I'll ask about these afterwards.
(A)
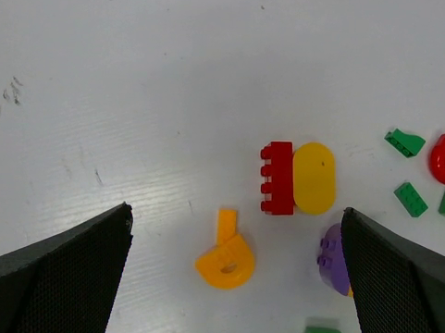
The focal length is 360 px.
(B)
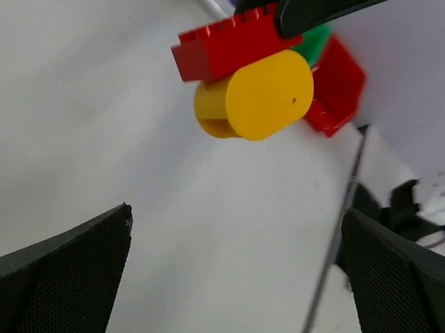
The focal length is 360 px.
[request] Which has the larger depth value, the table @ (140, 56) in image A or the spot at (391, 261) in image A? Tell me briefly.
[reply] the table @ (140, 56) in image A
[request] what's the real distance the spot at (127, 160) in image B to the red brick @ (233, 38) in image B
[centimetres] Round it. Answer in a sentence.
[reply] The distance is about 28 cm.
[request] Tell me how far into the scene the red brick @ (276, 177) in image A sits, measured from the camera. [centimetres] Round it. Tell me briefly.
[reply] Depth: 31 cm.
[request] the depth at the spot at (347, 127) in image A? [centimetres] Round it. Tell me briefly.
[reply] Somewhere near 35 cm.
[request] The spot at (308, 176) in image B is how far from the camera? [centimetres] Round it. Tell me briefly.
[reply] Somewhere near 62 cm.
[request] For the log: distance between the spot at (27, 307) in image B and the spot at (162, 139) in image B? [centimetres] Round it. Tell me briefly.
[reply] Close to 39 cm.
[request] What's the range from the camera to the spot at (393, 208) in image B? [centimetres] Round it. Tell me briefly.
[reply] 56 cm, roughly.
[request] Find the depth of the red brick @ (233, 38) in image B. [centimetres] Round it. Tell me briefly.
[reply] 17 cm.
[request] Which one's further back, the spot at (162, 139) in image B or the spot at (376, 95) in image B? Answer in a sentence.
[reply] My answer is the spot at (376, 95) in image B.
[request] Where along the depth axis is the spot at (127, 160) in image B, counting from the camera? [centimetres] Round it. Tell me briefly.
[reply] Roughly 43 cm from the viewpoint.
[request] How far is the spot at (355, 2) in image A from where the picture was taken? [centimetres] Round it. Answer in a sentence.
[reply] It's roughly 37 cm from the lens.
